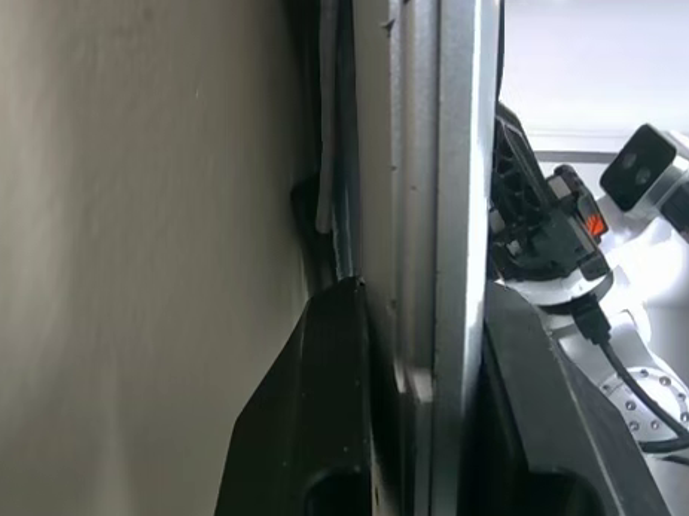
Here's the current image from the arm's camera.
| range to the spot at pixel (441,115) | 59 mm |
| camera depth of the spot at pixel (515,394) | 63 mm |
| distance between the spot at pixel (515,394) and the spot at pixel (292,354) | 27 mm |
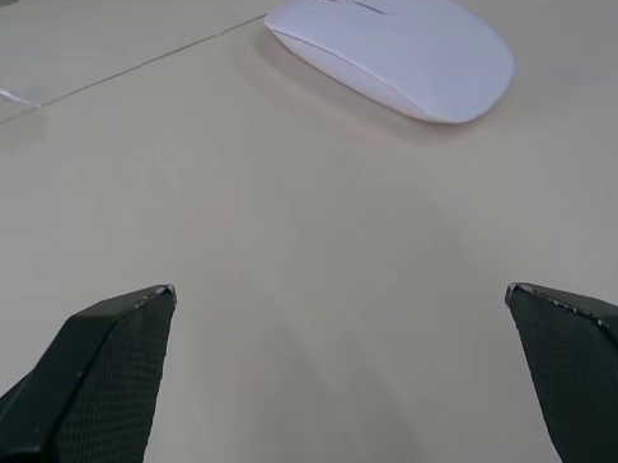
| range to the spot at pixel (304,355) | 160 mm |
| camera depth of the spot at pixel (413,104) | 214 mm |
| distance between the spot at pixel (563,300) and the spot at pixel (102,345) | 72 mm |
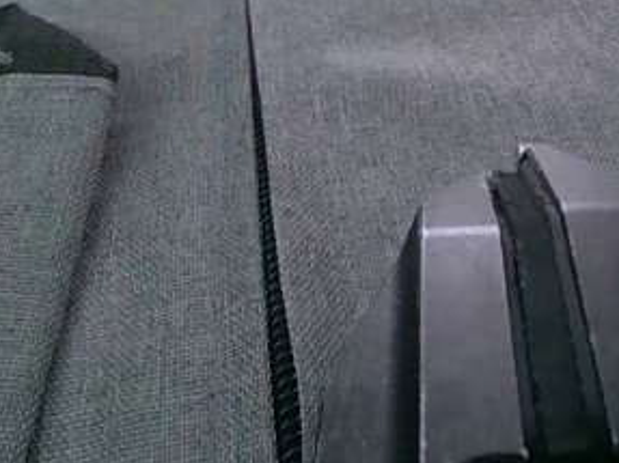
| range to the spot at pixel (477,360) | 63 mm |
| camera depth of the spot at pixel (100,186) | 144 mm |
| distance between the spot at pixel (100,186) and the spot at pixel (98,102) | 15 mm |
